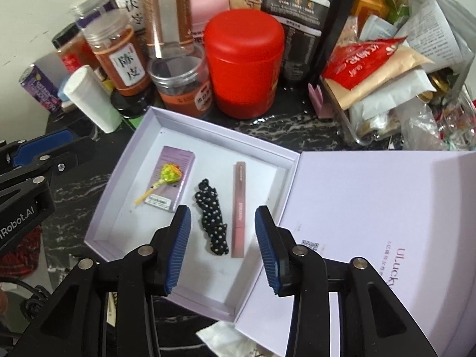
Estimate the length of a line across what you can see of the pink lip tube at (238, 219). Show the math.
True span ≈ 13.0 cm
Endpoints: (237, 258), (241, 161)
Span in pixels = sqrt((241 - 237)^2 + (258 - 161)^2) = 97 px
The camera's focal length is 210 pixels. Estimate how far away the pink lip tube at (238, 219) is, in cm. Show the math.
Distance = focal length * true span / span in pixels = 210 * 13.0 / 97 = 28.1 cm
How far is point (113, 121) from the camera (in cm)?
33.1
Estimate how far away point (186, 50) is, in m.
0.22
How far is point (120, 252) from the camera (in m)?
0.26
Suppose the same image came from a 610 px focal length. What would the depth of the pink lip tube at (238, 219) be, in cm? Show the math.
Distance = focal length * true span / span in pixels = 610 * 13.0 / 97 = 81.8 cm
